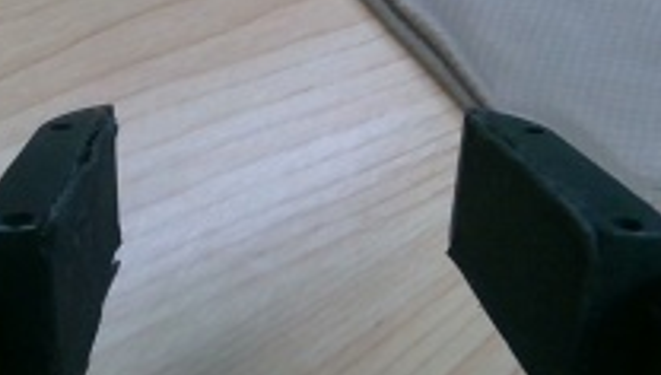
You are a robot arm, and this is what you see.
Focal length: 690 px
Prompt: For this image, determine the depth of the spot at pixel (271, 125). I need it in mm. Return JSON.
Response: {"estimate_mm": 169}

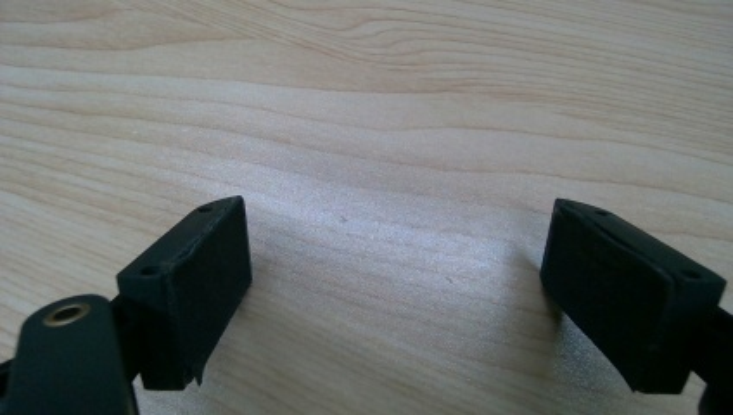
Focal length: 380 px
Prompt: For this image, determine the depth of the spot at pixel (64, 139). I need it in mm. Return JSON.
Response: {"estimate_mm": 121}

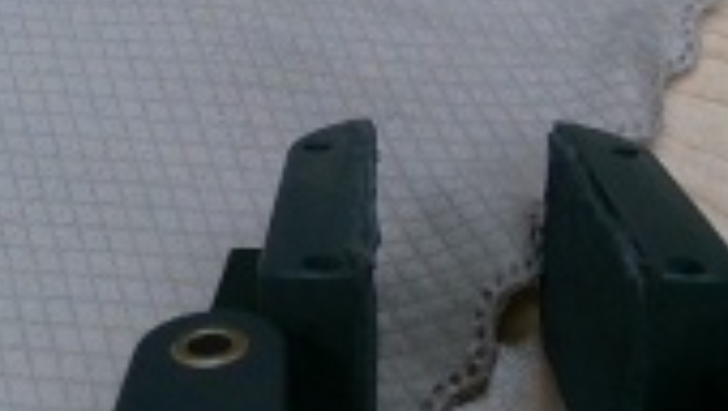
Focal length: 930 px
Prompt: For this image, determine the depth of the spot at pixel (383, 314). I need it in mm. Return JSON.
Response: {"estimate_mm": 95}

